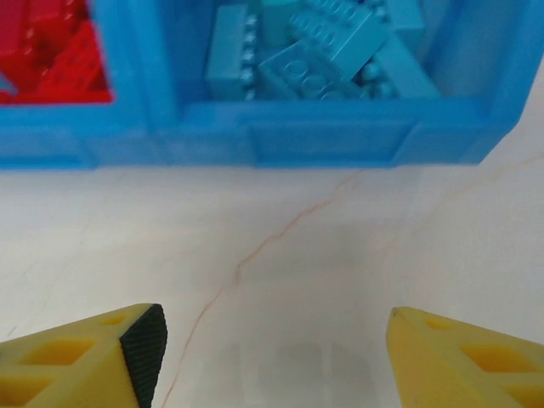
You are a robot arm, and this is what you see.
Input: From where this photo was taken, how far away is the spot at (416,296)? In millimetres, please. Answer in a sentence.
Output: The spot at (416,296) sits about 159 millimetres away.
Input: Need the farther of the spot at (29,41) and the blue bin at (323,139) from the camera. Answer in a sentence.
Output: It's the spot at (29,41).
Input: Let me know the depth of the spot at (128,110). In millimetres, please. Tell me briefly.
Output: Roughly 139 millimetres.
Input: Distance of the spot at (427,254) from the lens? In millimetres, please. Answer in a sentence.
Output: It's roughly 168 millimetres from the lens.
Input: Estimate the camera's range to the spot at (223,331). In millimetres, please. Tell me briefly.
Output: Estimated at 156 millimetres.
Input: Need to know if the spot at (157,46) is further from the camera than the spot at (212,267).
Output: no
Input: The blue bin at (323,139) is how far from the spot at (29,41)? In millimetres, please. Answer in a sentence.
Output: It comes to 200 millimetres.
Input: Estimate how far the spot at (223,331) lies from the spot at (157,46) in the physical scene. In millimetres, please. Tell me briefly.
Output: About 125 millimetres apart.
